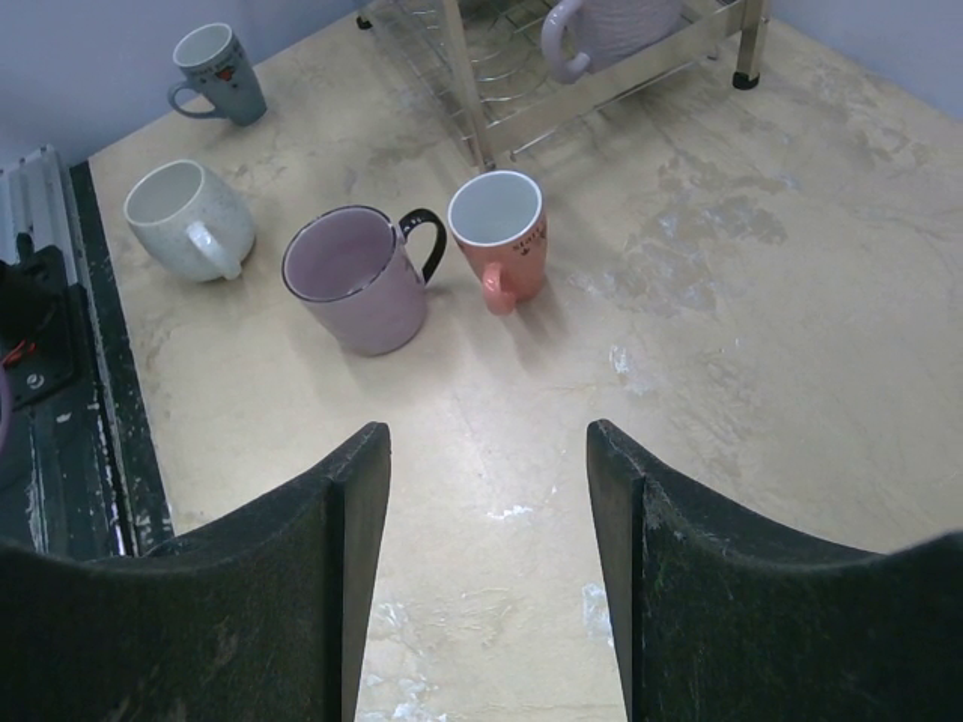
To bring the handle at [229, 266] into line with the stationary gripper, toward which side of the picture should it be moved?
(A) right
(B) left
-> A
To line up sideways with the purple mug, should the gripper move to the left or to the right?
(A) right
(B) left
-> B
After the gripper moves 50 cm in its pointing direction, are the fingertips beyond the point level with the purple mug?
(A) Yes
(B) No
-> A
